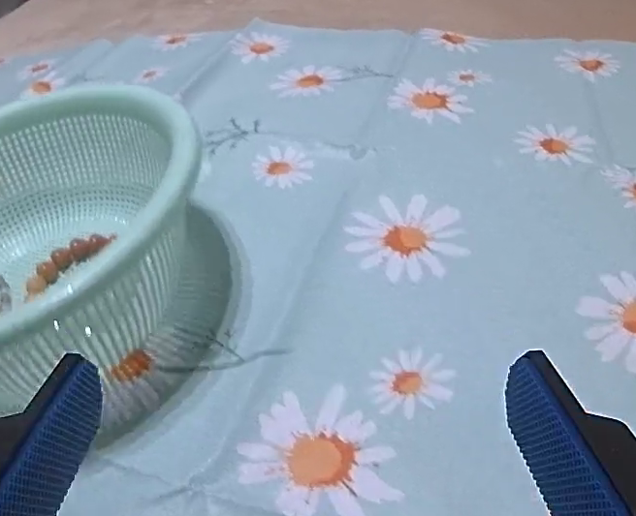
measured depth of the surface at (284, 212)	342 millimeters
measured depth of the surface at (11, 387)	221 millimeters
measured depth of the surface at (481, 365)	251 millimeters
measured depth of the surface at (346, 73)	473 millimeters
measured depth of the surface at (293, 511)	211 millimeters
